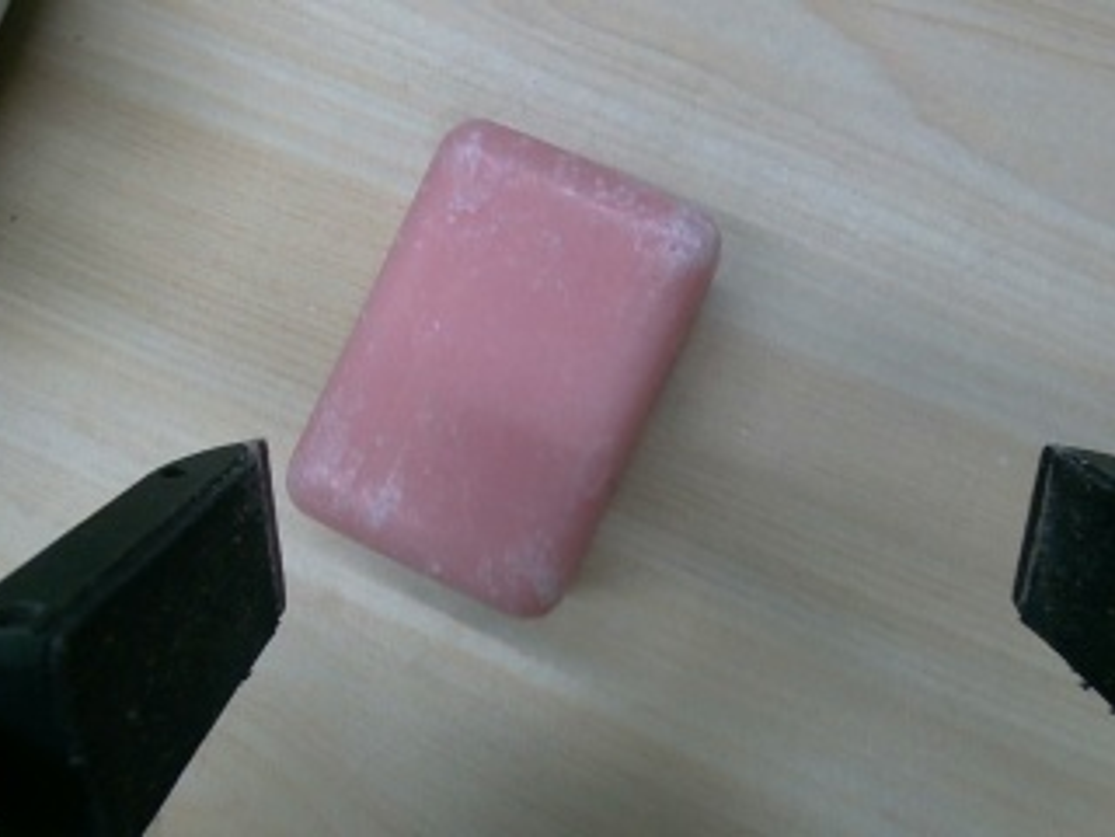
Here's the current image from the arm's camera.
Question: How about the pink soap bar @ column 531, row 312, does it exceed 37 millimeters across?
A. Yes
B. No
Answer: A. Yes

